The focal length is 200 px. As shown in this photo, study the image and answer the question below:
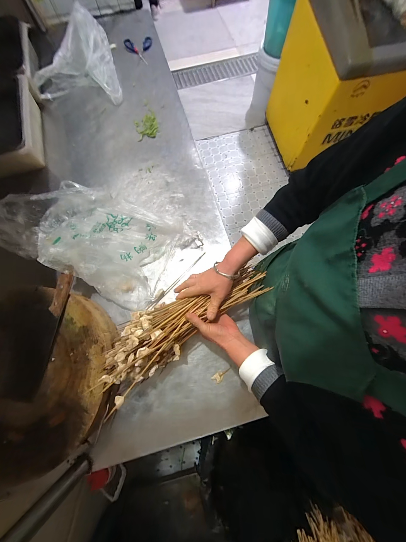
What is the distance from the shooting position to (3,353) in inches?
19.29

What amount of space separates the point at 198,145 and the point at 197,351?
1677 mm

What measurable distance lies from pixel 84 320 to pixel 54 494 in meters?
0.333

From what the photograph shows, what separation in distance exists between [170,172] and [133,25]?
81.6cm

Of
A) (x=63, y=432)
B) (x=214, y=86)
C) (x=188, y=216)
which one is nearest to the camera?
(x=63, y=432)

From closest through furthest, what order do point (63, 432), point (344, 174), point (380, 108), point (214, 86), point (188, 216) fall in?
point (344, 174), point (63, 432), point (188, 216), point (380, 108), point (214, 86)

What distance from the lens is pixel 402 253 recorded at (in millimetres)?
180

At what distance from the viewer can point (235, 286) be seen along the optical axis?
0.481m

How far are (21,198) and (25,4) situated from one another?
3.228 feet

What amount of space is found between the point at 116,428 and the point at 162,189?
702 mm

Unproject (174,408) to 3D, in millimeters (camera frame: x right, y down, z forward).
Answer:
(-73, 348, 521)

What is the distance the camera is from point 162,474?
1082 mm

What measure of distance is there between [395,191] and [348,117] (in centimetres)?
139.5

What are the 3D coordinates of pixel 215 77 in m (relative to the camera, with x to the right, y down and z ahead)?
(0.126, -1.934, 1.955)

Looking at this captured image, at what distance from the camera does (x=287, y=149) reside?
144.3 cm

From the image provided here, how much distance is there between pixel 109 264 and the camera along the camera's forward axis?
20.60 inches

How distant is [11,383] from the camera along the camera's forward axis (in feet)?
1.537

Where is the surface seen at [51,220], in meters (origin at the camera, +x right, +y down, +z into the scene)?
(-0.464, -0.157, 0.605)

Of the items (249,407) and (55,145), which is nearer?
(249,407)

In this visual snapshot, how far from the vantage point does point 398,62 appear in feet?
3.015

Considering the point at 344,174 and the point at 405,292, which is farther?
the point at 344,174

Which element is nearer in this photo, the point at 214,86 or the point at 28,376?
the point at 28,376

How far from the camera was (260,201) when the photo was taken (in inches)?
58.85
